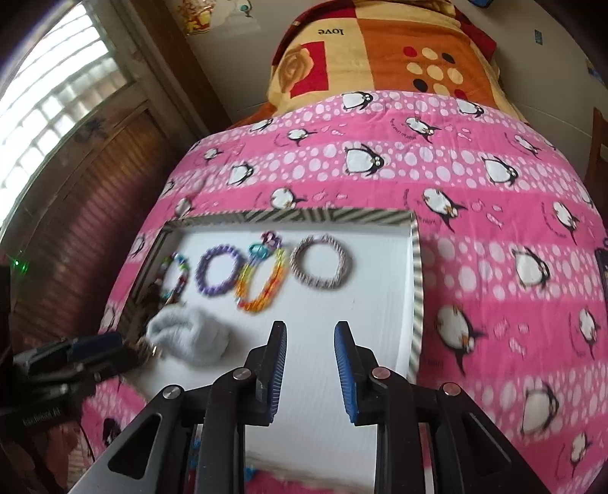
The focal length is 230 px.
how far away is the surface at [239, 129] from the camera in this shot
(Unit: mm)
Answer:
415 millimetres
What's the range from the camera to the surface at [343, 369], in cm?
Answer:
8.7 centimetres
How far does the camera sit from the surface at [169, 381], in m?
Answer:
0.208 metres
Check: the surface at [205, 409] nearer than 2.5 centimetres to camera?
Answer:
no
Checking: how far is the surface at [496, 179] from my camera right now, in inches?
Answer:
8.0 inches
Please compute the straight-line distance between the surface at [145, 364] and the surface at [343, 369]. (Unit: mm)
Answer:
269 millimetres
